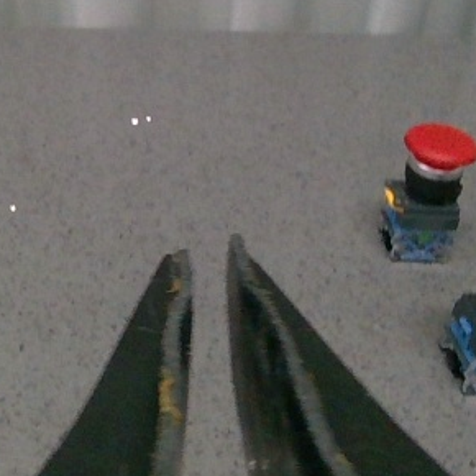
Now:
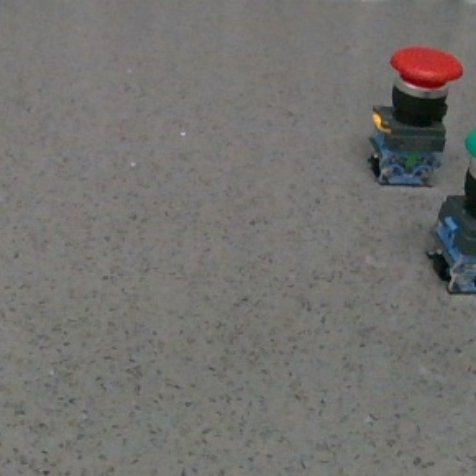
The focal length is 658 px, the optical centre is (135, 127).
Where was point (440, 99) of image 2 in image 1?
[455, 181]
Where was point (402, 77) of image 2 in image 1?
[416, 158]
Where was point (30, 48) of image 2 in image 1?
[34, 93]
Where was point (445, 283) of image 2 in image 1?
[459, 382]
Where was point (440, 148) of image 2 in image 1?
[454, 226]
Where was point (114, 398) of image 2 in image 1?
out of view
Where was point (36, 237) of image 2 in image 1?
[42, 325]
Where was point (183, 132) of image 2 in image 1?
[190, 196]
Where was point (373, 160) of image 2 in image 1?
[384, 232]
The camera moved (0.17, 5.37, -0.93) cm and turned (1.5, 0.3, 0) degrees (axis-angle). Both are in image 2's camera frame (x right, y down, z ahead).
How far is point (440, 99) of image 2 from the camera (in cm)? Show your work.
In image 1: (455, 181)
Lens distortion: small
With the camera's turn undone = (455, 181) rotated by (-1.5, -0.3, 0) degrees = (452, 198)
Disparity in y = 198 - 99 = 99 px
Pixels from centre = 198 - 127 = 71 px
Depth = (focal length × move down - pixels from centre × move ahead) / disparity = (658 × 5.37 - 71 × (-0.93)) / 99 = (3533.46 - (-66.03)) / 99 = 3599.49 / 99 = 36.4 cm
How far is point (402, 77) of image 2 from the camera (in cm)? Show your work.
In image 1: (416, 158)
Lens distortion: small
With the camera's turn undone = (416, 158) rotated by (-1.5, -0.3, 0) degrees = (412, 175)
Disparity in y = 175 - 77 = 98 px
Pixels from centre = 175 - 127 = 48 px
Depth = (focal length × move down - pixels from centre × move ahead) / disparity = (658 × 5.37 - 48 × (-0.93)) / 98 = (3533.46 - (-44.64)) / 98 = 3578.1 / 98 = 36.5 cm
